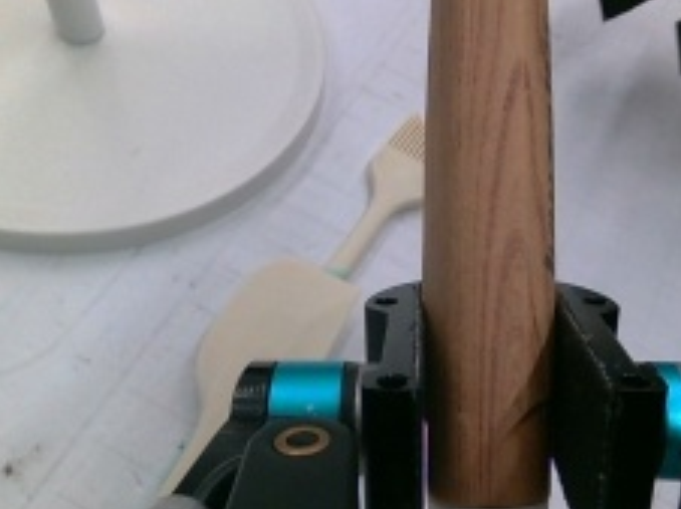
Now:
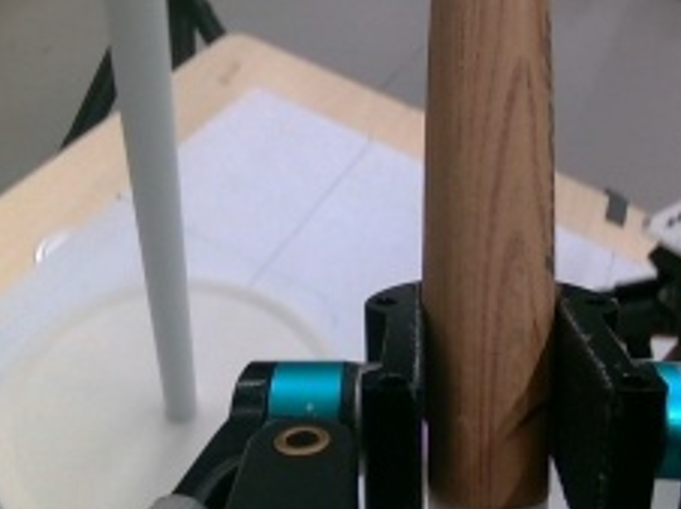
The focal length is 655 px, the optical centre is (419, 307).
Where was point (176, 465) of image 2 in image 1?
[71, 95]
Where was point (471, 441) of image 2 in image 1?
moved
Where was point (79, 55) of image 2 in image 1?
out of view
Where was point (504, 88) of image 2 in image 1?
moved
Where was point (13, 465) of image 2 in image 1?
out of view
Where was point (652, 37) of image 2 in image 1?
out of view
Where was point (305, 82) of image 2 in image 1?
out of view
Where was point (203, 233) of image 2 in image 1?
out of view
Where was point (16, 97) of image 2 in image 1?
out of view
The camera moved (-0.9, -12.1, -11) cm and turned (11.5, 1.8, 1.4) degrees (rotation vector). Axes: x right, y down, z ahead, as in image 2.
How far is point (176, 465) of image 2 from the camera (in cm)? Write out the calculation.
Same point in image 1: (71, 95)
Lens distortion: small
Corrected for the turn = (71, 95) rotated by (-11.5, -1.8, -1.4) degrees = (56, 239)
Parallax in y = 239 - 465 = -226 px
Pixels from centre = 239 - 307 = -68 px
Depth = (focal length * move down - pixels from centre * move ahead) / parallax = (655 * (-12.1) - (-68) * (-11)) / (-226) = (-7925.5 - 748) / (-226) = -8673.5 / (-226) = 38.4 cm
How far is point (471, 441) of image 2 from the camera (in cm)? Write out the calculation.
Same point in image 1: it moved, so can't triangulate
Depth by eye ≈ 9.2 cm
